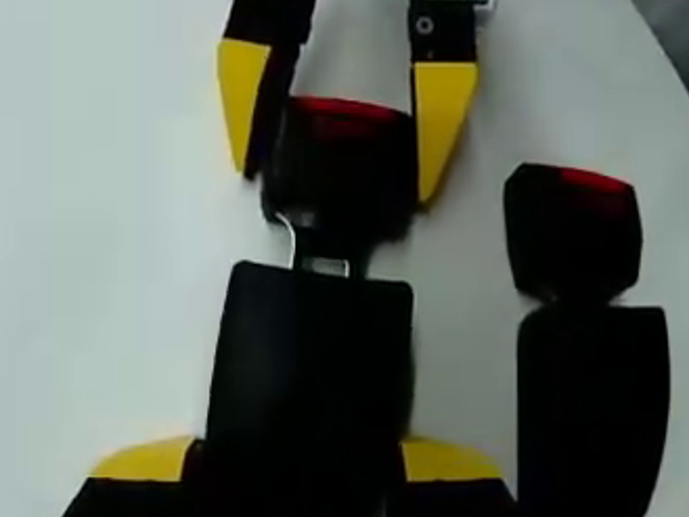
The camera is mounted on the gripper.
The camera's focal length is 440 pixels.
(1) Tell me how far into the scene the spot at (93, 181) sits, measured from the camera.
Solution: 15.6 centimeters
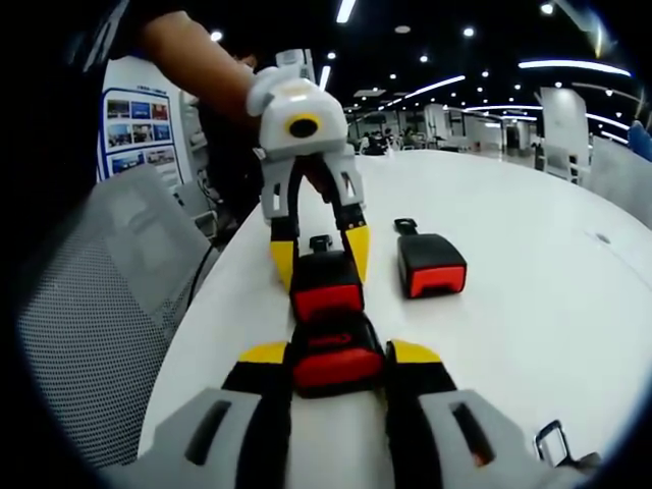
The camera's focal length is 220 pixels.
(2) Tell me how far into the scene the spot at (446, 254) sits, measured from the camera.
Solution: 15.3 centimeters
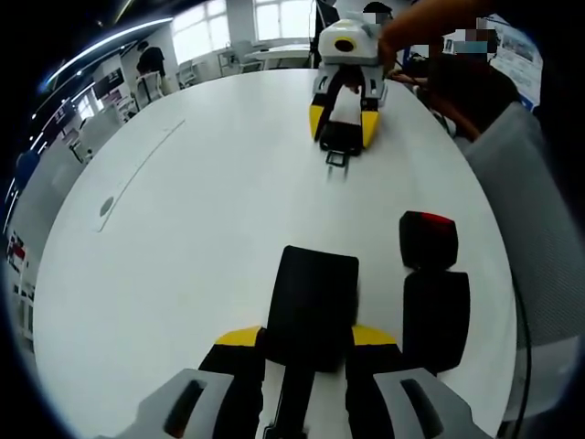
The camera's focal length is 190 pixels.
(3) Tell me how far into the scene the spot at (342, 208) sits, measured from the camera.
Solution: 17.6 centimeters
